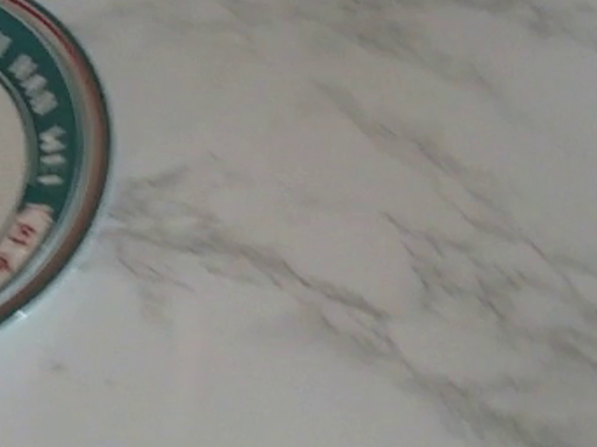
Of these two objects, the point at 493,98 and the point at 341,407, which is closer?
the point at 341,407

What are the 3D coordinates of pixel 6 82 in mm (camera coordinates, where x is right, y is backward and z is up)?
(-139, -319, 67)

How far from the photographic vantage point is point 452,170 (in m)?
0.38

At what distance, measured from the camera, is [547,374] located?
0.35 metres

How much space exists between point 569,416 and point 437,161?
14.5 centimetres

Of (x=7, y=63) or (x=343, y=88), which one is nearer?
(x=7, y=63)

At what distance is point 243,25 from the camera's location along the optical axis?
1.270ft

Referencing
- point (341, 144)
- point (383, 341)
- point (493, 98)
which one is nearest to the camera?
point (383, 341)

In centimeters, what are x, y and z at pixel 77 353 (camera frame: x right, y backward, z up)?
(-10.3, -30.9, -6.1)

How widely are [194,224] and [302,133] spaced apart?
78mm

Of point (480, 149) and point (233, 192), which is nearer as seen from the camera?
point (233, 192)

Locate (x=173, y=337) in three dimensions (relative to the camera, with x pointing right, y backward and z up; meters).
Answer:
(-0.060, -0.320, -0.055)

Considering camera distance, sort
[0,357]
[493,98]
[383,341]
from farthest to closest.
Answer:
[493,98] > [383,341] > [0,357]

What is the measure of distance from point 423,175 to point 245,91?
105mm

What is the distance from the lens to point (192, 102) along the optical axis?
1.198ft

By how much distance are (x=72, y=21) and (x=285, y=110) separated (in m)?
0.13

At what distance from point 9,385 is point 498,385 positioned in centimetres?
23.4

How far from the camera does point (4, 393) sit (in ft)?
0.97

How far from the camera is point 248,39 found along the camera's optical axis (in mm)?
384

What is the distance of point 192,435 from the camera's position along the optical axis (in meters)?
0.30

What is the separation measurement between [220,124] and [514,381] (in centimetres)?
19.7

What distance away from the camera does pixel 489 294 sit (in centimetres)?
35.6

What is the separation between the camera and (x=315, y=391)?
1.058 ft
